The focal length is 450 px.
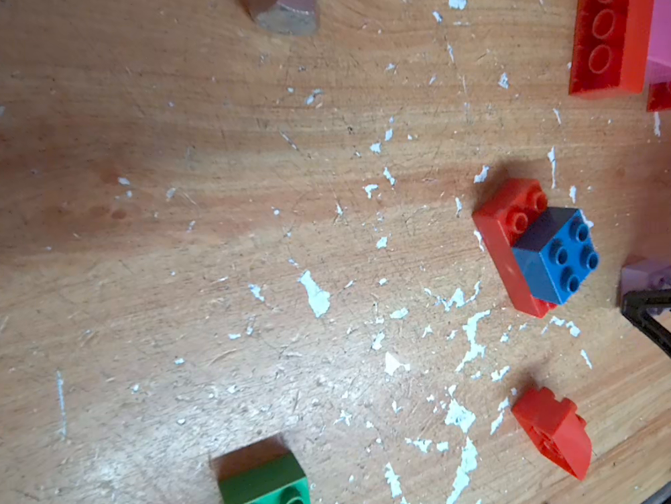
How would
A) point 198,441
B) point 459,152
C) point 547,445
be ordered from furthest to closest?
point 547,445 → point 459,152 → point 198,441

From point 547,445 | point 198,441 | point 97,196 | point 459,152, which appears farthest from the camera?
point 547,445

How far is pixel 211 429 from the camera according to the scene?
183 mm

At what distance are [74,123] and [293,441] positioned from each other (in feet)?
0.451

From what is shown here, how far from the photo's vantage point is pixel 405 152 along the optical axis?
20.3cm

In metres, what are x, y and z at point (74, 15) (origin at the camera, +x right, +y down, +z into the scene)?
(-0.076, -0.065, 0.151)

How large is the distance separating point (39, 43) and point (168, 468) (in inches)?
5.48

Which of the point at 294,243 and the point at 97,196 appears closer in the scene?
the point at 97,196

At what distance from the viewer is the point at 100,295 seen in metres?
0.162

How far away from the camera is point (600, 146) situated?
259mm

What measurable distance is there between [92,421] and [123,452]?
1.6 cm

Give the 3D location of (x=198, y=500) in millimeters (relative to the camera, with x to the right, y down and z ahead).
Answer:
(-53, 94, 185)

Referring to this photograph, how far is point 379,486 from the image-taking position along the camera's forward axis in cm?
22.1

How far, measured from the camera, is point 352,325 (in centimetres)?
20.3

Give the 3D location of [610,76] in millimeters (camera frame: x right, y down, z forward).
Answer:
(143, -85, 222)

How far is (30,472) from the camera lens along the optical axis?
0.161 metres

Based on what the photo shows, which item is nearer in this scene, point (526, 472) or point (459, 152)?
point (459, 152)

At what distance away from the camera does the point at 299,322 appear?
19.2 cm

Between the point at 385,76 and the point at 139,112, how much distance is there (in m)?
0.096

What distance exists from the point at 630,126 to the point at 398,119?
0.174 metres

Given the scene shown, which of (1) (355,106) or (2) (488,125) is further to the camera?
(2) (488,125)

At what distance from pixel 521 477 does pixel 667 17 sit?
10.30 inches

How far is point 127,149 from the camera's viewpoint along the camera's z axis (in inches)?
6.32
